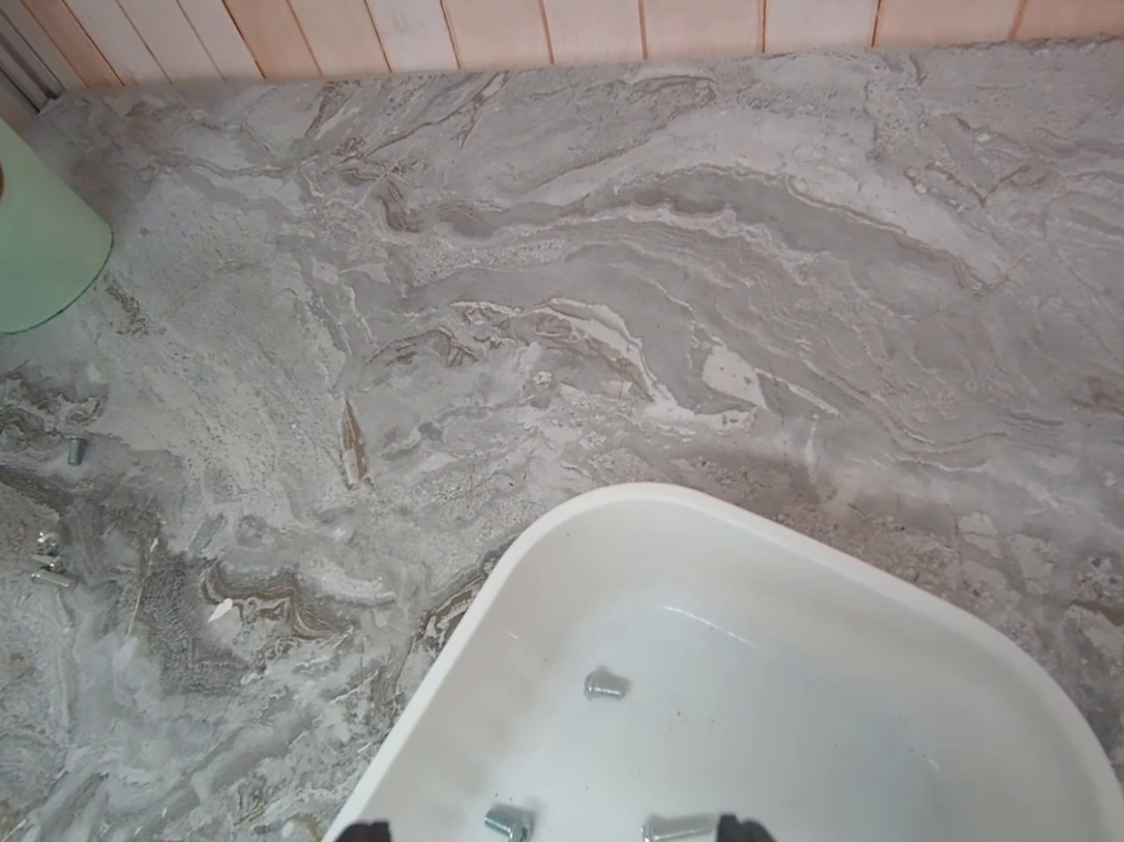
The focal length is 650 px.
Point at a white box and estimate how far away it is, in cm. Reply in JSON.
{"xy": [673, 498], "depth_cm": 20.2}
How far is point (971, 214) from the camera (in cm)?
30.4
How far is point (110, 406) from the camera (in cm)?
40.1
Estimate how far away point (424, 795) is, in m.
0.209
